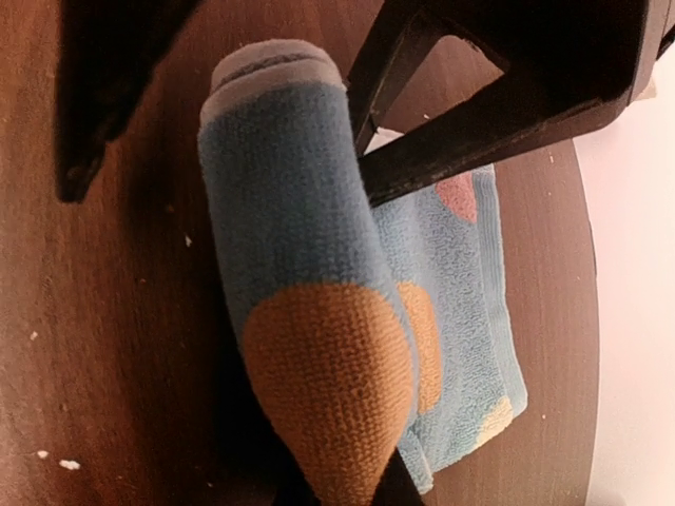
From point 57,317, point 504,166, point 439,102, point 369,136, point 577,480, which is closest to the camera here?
point 57,317

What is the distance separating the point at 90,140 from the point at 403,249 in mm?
98

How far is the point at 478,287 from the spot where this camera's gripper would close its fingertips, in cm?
9.1

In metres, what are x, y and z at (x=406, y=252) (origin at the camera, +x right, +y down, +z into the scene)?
(0.021, 0.001, 0.118)

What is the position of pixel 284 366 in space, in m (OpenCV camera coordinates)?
(-0.010, 0.021, 0.061)

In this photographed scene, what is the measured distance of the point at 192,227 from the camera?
88 millimetres

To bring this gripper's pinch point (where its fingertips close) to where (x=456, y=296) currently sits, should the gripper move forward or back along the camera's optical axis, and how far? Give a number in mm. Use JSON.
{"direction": "forward", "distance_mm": 47}

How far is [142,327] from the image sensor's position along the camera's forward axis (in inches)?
2.99

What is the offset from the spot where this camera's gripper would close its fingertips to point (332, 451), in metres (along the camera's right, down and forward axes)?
(-0.003, -0.018, -0.034)

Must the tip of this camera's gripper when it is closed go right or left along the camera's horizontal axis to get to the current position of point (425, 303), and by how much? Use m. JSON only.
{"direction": "right", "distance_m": 0.027}

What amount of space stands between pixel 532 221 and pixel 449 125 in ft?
0.694

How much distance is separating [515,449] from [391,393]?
210 mm

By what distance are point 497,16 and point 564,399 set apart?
35.0 cm

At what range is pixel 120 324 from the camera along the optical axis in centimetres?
7.2

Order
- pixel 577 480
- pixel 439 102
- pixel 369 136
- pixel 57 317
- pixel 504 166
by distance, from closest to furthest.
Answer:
pixel 57 317
pixel 369 136
pixel 439 102
pixel 504 166
pixel 577 480

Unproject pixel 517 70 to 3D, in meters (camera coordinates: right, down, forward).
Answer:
(0.038, -0.039, 0.065)

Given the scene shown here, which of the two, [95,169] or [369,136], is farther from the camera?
[369,136]

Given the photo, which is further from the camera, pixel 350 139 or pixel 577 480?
pixel 577 480

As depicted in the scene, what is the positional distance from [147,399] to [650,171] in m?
0.575

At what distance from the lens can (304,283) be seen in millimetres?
61

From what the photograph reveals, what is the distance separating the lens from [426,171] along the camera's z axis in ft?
0.258

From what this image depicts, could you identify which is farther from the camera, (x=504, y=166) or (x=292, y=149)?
(x=504, y=166)

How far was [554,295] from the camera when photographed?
27.0 centimetres

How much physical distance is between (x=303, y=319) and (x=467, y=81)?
0.210 meters

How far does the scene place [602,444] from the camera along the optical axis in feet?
1.371

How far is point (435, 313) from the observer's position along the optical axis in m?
0.125

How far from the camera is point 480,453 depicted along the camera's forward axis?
169 millimetres
